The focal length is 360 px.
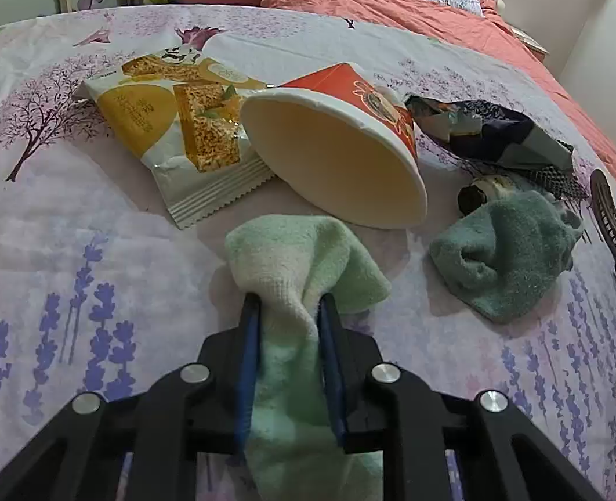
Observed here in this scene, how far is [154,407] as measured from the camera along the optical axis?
0.215 feet

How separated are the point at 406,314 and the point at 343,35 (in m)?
0.285

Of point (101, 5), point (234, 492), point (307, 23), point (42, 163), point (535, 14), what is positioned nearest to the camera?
point (234, 492)

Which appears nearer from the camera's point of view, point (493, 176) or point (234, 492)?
point (234, 492)

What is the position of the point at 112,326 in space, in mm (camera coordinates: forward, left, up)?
(114, 71, -29)

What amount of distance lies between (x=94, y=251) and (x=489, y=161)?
21.1cm

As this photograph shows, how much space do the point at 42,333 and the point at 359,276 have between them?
12.2cm

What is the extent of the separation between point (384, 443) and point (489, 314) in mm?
101

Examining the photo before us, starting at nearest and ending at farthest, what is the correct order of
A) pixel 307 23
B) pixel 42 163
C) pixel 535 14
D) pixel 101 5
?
pixel 42 163 < pixel 307 23 < pixel 101 5 < pixel 535 14

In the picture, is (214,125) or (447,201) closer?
(214,125)

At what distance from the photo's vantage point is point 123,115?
150mm

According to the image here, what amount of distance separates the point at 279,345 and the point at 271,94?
93 mm

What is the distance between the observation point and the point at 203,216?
14.9 cm

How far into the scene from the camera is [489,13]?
164.5cm

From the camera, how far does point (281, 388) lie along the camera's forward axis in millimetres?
101

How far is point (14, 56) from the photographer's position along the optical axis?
207 mm

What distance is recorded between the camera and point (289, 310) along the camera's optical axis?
10.6 centimetres

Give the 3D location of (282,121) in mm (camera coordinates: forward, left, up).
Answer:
(137, 10, 52)

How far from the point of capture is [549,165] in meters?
0.182

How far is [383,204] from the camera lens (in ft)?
0.493

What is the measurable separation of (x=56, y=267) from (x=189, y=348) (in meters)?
0.067

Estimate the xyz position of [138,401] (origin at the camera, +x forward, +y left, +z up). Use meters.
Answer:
(0.072, 0.039, -0.037)

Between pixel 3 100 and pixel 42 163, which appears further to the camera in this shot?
pixel 3 100
